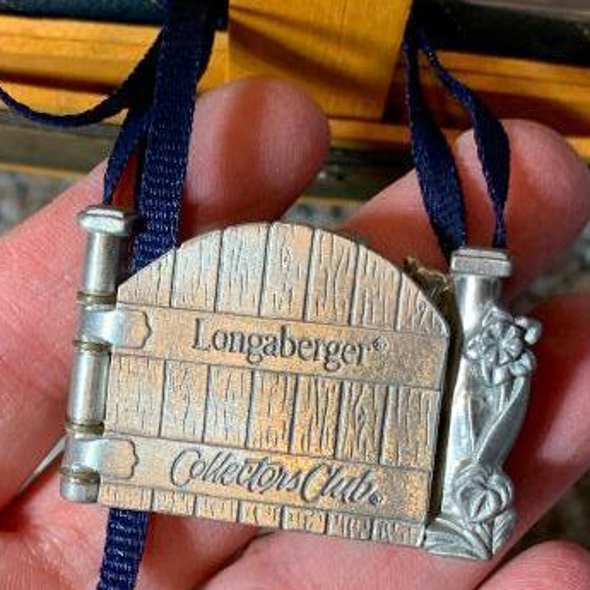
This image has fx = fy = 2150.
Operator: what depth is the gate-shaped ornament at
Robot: 21.6 cm
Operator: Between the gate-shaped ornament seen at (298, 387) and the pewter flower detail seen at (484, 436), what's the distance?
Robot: 1.9 cm
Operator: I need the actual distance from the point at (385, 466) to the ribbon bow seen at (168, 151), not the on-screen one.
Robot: 3.9 cm
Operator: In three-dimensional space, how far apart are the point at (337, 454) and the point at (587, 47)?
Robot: 6.0 cm
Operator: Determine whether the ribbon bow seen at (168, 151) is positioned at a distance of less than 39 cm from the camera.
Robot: yes
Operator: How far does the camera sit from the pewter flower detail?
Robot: 21.4 cm
